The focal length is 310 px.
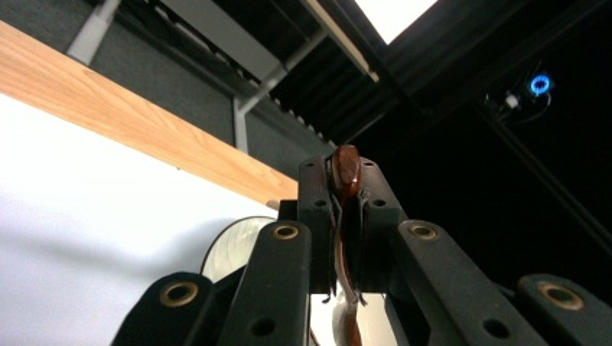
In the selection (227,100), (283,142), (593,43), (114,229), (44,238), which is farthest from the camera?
(283,142)

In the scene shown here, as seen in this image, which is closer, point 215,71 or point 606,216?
point 606,216

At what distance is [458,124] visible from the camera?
1.28 meters

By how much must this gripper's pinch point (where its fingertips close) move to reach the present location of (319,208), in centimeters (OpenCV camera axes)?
(-0.6, 0.2, -3.2)

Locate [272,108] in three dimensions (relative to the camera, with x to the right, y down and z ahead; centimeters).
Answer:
(-24.9, -47.3, 229.5)

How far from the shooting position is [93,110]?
0.26 metres

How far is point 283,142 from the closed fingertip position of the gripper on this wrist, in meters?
1.99

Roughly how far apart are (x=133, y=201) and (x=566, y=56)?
4.869 feet

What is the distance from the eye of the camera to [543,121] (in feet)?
3.74

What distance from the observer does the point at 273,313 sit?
50 millimetres

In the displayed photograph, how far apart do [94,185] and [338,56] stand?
2135 millimetres

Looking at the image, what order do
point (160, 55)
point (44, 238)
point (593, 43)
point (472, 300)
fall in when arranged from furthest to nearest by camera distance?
point (160, 55) > point (593, 43) > point (44, 238) > point (472, 300)

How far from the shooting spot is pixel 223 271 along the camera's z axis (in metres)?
0.22

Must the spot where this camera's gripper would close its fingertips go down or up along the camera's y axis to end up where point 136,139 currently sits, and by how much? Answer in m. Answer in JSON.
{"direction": "up", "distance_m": 0.038}

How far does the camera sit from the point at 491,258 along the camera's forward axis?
1.00 meters

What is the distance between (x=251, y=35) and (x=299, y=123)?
0.96 metres

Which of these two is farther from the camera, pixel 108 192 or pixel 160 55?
pixel 160 55

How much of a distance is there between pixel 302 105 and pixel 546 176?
167.7cm

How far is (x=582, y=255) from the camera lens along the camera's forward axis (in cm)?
87.7

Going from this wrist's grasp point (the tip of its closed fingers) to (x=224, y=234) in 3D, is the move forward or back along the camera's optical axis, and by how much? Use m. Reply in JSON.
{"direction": "forward", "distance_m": 0.107}

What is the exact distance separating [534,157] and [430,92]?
0.49 meters

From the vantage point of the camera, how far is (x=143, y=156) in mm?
248

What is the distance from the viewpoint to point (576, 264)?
2.870ft

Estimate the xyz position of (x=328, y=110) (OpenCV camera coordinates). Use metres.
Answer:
(0.174, -0.493, 2.450)

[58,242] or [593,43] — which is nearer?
[58,242]

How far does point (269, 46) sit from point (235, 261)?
68.36 inches

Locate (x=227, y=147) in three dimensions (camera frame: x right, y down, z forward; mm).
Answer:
(-98, -32, 389)
